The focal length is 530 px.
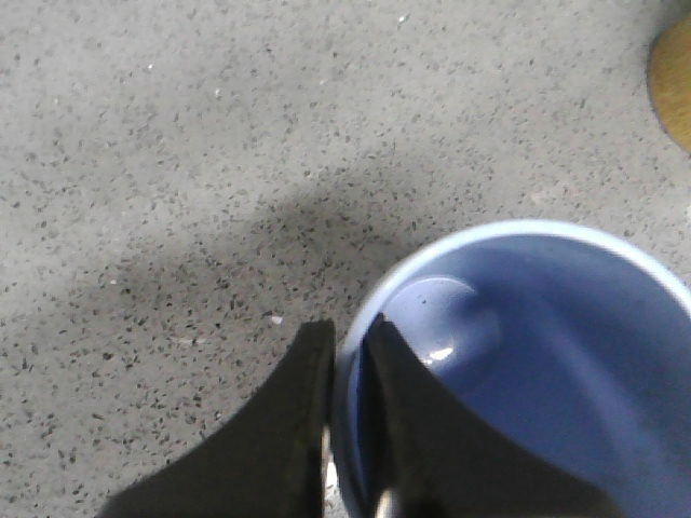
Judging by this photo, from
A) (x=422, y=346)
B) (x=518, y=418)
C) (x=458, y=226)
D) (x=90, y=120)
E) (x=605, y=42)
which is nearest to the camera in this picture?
(x=518, y=418)

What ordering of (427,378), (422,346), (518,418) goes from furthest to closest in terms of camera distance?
(422,346) > (518,418) > (427,378)

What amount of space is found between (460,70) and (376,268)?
0.104 metres

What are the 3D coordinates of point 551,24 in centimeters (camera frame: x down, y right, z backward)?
(-10.5, 10.2, -26.5)

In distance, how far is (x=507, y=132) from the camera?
0.824 ft

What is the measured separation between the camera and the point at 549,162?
0.253m

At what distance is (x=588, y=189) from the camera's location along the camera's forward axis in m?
0.255

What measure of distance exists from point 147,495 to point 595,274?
0.371 ft

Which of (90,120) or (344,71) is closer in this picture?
(90,120)

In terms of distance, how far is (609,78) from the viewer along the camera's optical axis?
26.7 cm

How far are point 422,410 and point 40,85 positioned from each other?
0.206 m

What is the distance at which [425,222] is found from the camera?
0.771 feet

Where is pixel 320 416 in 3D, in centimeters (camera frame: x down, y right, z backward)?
(3.1, -0.4, -9.0)

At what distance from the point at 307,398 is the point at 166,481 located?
0.026 metres

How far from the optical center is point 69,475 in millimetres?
192

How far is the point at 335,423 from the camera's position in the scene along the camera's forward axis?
10.8 centimetres

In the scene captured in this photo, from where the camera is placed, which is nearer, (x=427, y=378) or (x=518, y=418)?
(x=427, y=378)

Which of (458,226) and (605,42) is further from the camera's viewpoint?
(605,42)

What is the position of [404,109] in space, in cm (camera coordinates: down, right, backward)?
(-5.7, 2.6, -24.2)

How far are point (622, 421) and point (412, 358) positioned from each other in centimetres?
7.3

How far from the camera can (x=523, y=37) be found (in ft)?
0.857

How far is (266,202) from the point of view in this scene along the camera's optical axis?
0.730 ft

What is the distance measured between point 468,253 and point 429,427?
84 mm
